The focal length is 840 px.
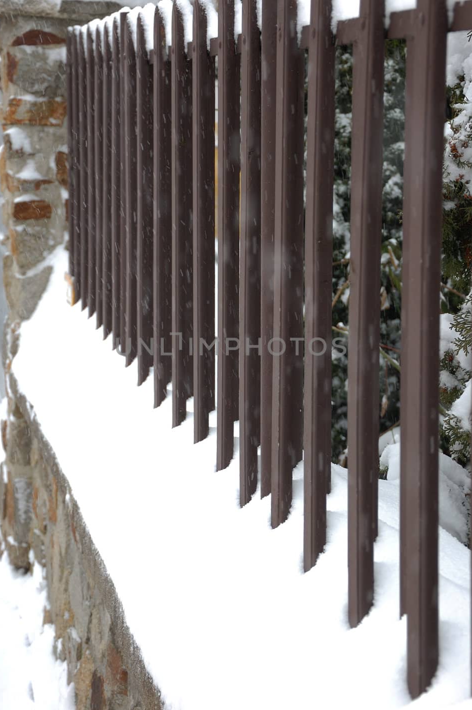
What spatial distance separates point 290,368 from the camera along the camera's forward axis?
1.83m

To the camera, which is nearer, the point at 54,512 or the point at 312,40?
the point at 312,40

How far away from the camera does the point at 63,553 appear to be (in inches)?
123

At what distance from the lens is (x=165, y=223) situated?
8.75 feet

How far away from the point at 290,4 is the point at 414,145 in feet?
1.90

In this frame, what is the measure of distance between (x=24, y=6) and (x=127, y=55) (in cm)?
116

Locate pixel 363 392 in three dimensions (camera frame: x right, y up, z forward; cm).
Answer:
(22, -7, 147)

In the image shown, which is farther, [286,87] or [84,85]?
[84,85]

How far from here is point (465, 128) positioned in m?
2.06

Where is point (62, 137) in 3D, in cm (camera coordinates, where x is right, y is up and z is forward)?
(-84, 105, 403)

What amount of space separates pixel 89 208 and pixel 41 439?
1.01 meters

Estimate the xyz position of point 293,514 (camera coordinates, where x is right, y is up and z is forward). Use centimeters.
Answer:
(13, -35, 184)

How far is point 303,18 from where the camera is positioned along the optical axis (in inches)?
65.2

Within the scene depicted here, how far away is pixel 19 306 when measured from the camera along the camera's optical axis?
4.20m

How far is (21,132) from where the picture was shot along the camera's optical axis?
3.95 metres

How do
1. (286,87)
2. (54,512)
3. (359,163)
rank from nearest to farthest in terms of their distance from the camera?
(359,163) → (286,87) → (54,512)

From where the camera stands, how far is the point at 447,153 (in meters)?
2.13

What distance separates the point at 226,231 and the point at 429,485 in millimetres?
1041

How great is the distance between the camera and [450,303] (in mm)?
3073

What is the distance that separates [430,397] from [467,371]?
1.07 meters

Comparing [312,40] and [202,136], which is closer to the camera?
[312,40]

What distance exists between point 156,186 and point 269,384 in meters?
0.98

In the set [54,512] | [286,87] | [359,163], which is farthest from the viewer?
[54,512]
